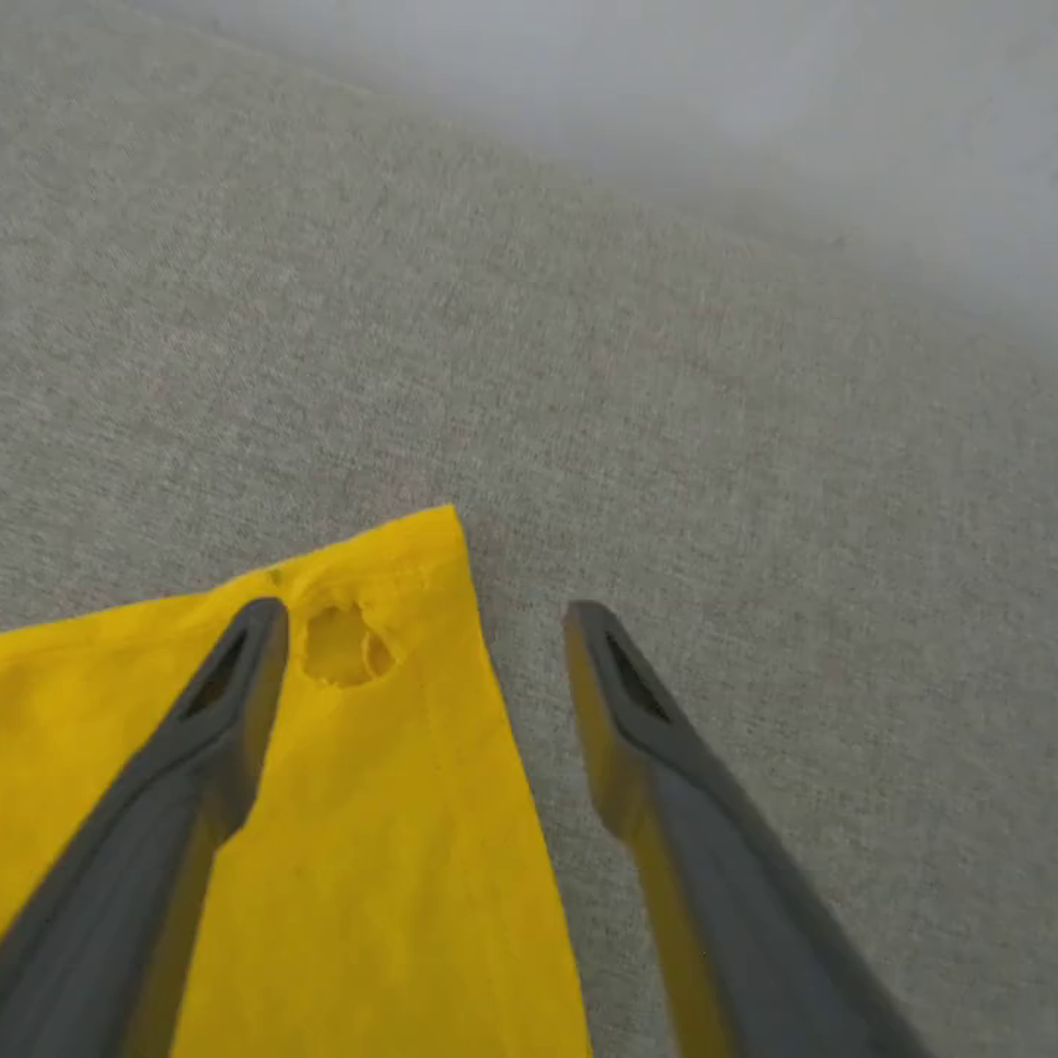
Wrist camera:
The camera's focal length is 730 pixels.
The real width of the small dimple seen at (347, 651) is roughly 1.7 cm.
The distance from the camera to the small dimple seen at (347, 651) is 16.5 cm.
